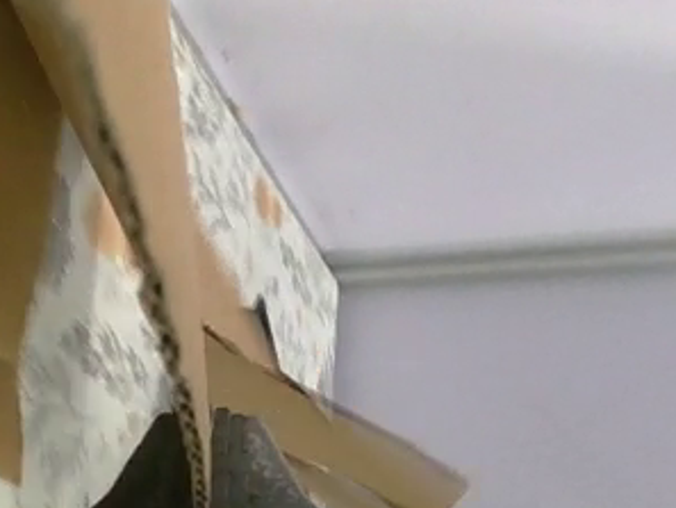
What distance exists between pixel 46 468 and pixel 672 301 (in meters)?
0.693

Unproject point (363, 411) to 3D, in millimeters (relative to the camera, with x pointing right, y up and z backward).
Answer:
(23, -163, -1008)

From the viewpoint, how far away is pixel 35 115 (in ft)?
1.495

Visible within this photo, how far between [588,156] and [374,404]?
32.7cm

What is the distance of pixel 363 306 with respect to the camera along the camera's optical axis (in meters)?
1.059

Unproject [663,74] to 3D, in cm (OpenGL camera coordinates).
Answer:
(23.5, 13.0, -75.3)

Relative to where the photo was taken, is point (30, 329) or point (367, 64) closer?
point (30, 329)

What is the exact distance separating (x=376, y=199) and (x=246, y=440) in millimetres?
828

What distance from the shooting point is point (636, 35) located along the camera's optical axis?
714 millimetres

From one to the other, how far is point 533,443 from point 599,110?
33.1cm

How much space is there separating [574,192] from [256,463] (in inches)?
32.95

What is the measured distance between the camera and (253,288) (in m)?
0.778

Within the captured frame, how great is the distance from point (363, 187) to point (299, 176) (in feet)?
0.200

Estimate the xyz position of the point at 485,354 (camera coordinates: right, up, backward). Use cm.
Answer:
(14.5, -10.2, -100.2)

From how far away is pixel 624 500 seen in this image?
0.909 metres

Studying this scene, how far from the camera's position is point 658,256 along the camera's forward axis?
3.254ft

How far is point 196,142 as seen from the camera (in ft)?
2.249

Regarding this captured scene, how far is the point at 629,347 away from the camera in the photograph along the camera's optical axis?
3.180 ft

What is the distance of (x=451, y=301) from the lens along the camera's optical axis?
1.035 meters
